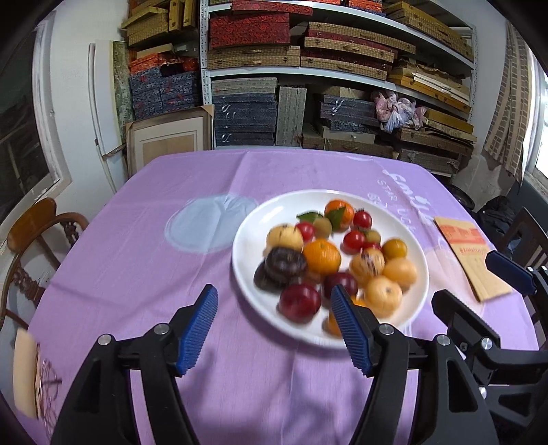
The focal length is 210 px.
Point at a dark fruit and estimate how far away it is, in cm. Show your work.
Pixel: (299, 305)
Edges: (287, 318), (311, 286)
Span in the image = sqrt((311 - 287)^2 + (318 - 286)^2) = 40 px
True span ≈ 3.8 cm
Depth = focal length * true span / span in the image = 210 * 3.8 / 40 = 19.9 cm
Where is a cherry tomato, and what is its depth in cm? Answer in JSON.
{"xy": [352, 241], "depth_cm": 26.4}
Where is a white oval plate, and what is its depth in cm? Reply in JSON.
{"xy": [282, 209], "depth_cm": 32.5}
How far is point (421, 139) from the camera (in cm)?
99.7
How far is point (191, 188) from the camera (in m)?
0.427
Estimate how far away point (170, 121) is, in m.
1.054
